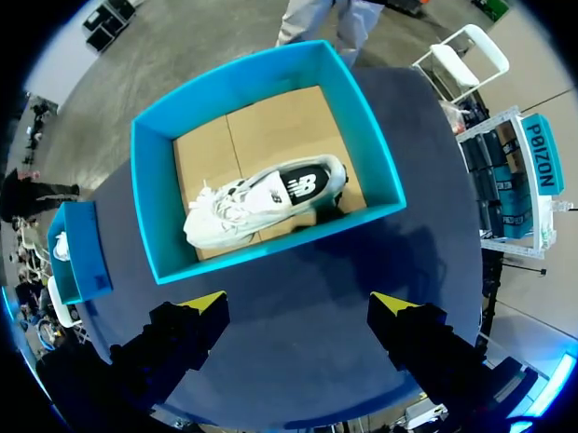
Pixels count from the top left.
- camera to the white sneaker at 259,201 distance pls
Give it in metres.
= 0.270
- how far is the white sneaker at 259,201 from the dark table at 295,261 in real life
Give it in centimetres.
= 14.9
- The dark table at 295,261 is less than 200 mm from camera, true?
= no
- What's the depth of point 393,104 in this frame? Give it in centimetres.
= 35.0
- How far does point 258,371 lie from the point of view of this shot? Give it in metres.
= 0.368
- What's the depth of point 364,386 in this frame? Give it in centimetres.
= 34.5
